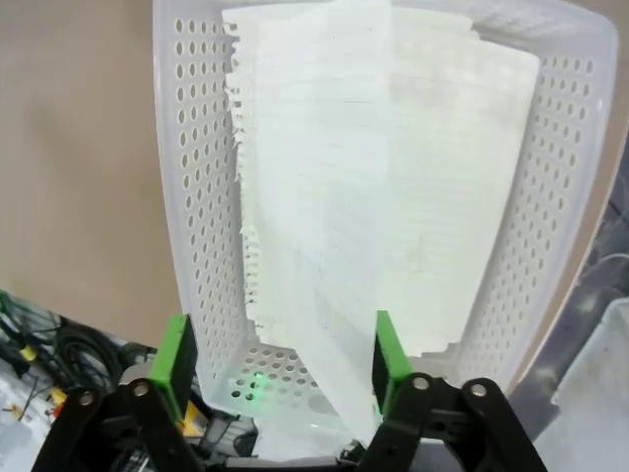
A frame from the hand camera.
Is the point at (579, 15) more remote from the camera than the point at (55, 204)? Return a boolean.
False
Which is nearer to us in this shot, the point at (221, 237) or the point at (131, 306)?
point at (221, 237)
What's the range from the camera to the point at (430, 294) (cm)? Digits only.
26.5
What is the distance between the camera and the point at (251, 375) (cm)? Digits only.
28.3
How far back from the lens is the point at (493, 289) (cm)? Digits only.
23.6
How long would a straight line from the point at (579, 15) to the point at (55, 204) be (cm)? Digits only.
42.2
